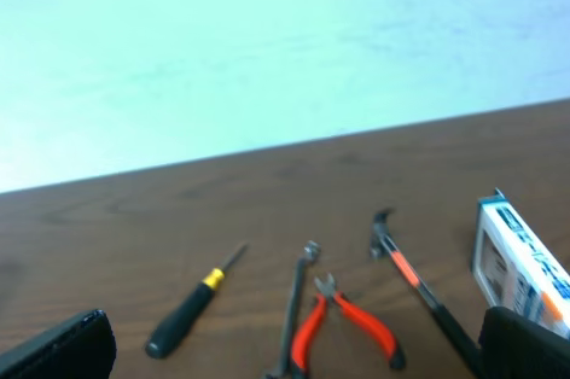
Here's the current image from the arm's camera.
Query: does the small box located at (527, 284) fall within 7 inches of gripper tips
(Y/N)
Result: N
Query: How far should the end effector advance along its axis to be level with the pliers? Use inches. No need to be exact. Tell me briefly.
Result: 6 inches ahead.
Query: left or right for the pliers
Tell me briefly.
Result: From what I can see, right.
